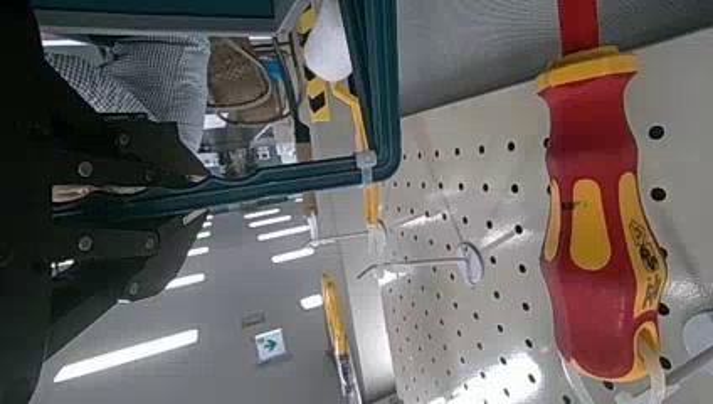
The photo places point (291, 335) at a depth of 3.25 m.
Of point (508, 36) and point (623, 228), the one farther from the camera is point (508, 36).
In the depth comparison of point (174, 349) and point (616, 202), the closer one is point (616, 202).
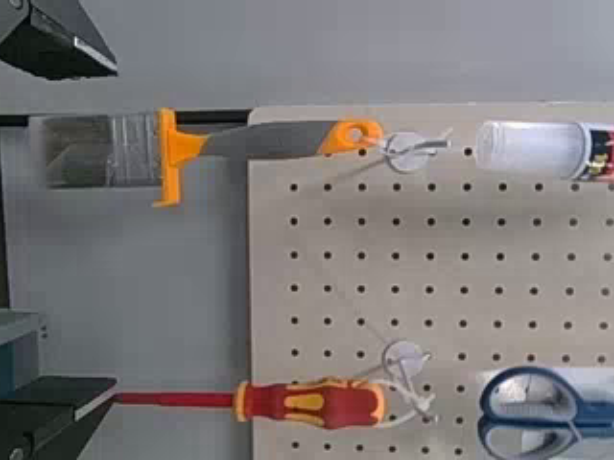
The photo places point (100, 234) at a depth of 0.40 m.
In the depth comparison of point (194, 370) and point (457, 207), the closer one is point (457, 207).
